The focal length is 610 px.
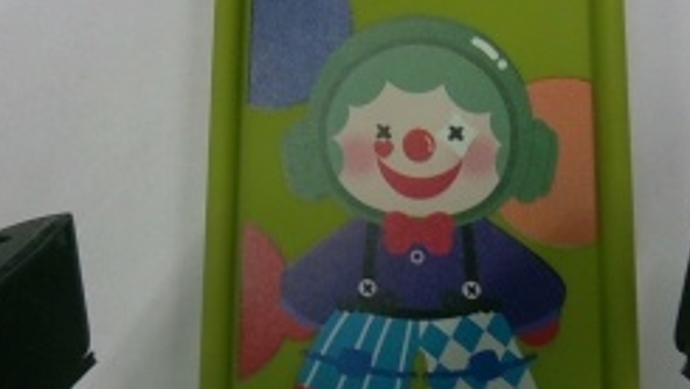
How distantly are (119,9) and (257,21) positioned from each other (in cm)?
3.5

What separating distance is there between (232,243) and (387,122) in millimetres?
37

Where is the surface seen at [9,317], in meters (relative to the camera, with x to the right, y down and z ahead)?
(-0.038, 0.014, 0.068)

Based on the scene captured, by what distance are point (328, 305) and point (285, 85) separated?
4.3 centimetres

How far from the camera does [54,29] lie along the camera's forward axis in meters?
0.132

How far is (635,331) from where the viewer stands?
0.110 meters

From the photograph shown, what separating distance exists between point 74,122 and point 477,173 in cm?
8.5

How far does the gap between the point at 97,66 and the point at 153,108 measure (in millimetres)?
16

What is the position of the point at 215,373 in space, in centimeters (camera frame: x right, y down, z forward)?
(-2.4, 3.4, 11.4)

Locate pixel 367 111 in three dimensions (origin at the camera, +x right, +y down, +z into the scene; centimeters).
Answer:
(0.4, -1.6, 11.5)

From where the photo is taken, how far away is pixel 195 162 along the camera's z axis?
0.417ft

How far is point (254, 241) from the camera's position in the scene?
0.382ft

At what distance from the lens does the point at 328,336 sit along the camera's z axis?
4.42 inches

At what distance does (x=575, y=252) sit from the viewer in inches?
4.39

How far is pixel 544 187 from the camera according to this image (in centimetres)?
11.2

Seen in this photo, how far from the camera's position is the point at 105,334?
0.407 feet

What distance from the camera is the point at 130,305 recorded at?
124mm

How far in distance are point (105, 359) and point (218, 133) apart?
0.170 ft
